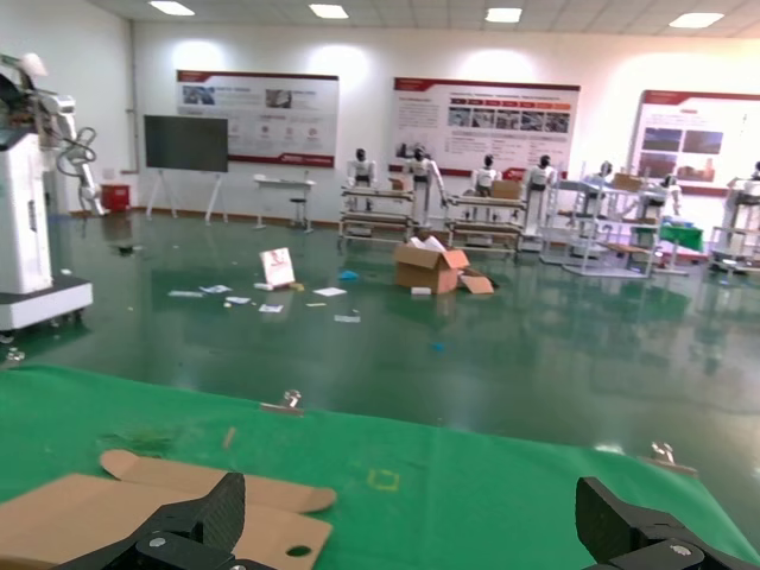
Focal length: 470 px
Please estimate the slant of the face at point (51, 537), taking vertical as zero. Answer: 73°
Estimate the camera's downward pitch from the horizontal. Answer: 12°
